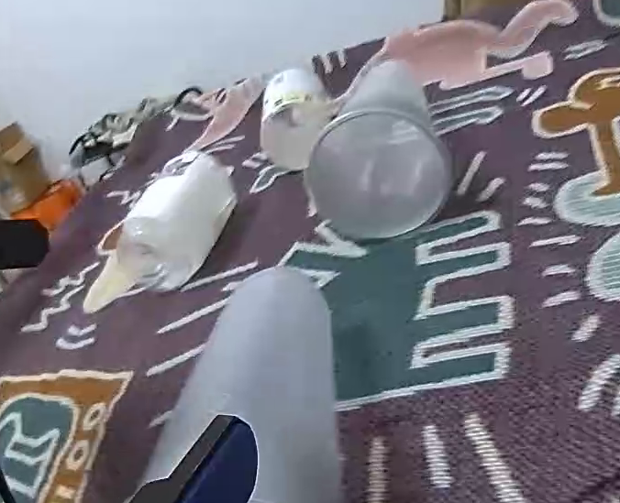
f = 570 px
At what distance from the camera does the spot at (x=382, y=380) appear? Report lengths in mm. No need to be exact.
266
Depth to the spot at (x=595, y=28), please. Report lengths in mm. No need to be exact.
467
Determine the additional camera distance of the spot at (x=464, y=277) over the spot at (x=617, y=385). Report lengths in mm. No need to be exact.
104
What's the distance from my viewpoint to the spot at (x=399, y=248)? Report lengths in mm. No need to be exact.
342
